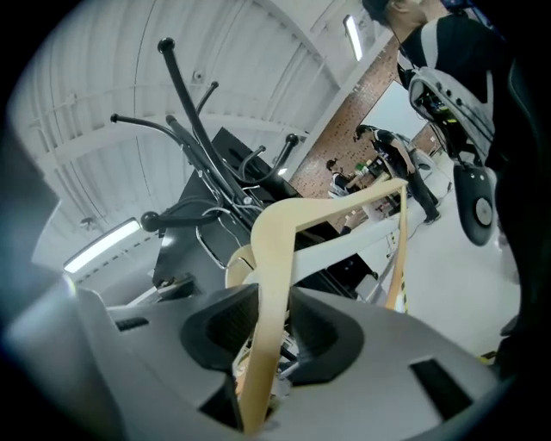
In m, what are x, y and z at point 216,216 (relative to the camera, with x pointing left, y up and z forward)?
(0.081, 0.003, 0.172)

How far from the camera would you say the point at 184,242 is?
54.2 cm

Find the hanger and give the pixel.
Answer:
[284, 226]

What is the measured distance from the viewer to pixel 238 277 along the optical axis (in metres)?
0.176

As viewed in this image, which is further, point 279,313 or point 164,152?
point 164,152

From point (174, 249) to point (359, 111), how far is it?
12.858 feet

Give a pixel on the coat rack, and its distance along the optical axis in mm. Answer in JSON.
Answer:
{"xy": [191, 114], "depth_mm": 126}

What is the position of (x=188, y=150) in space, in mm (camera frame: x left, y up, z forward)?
(170, 135, 212)

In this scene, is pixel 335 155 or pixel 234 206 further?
pixel 335 155

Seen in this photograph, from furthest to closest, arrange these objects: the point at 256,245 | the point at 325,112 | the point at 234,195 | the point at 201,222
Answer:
the point at 325,112 → the point at 234,195 → the point at 201,222 → the point at 256,245

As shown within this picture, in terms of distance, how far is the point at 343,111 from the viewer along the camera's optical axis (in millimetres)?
2368

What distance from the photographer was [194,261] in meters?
0.522

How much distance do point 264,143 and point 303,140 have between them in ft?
4.726

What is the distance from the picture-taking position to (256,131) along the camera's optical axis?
2.016 metres

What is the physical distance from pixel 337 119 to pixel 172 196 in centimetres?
387.8

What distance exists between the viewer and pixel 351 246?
0.130 m

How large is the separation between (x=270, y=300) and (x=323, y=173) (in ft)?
12.296

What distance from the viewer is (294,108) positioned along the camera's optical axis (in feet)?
6.953

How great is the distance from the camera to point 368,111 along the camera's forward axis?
2011 mm
